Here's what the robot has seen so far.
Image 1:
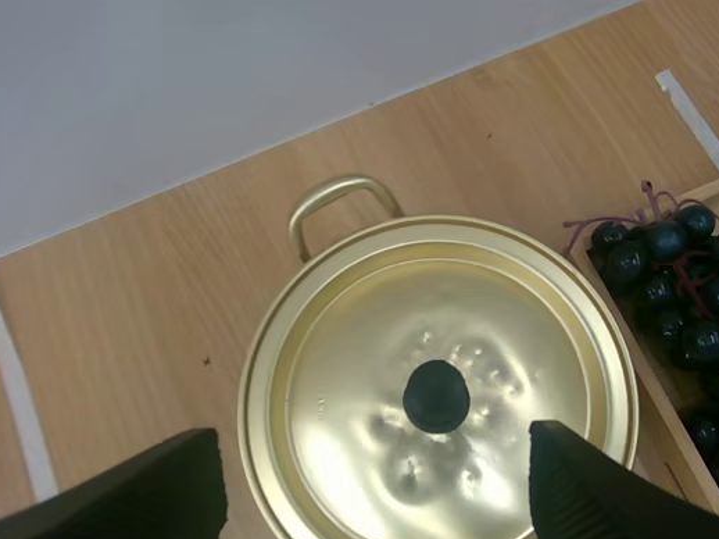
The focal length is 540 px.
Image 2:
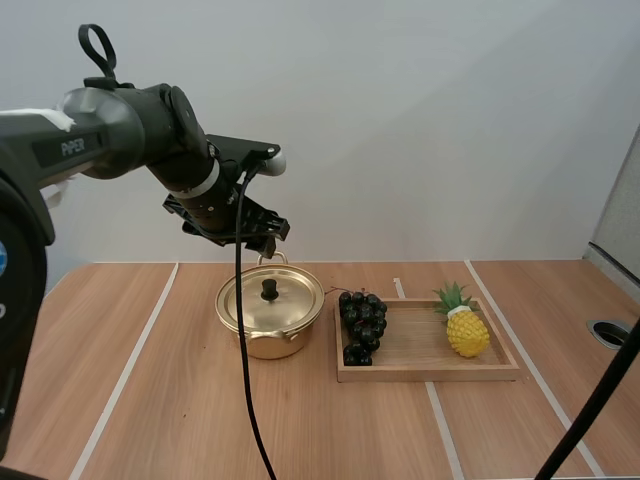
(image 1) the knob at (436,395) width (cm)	2.6
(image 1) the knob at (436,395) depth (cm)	20.7
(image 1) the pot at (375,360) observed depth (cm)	23.9
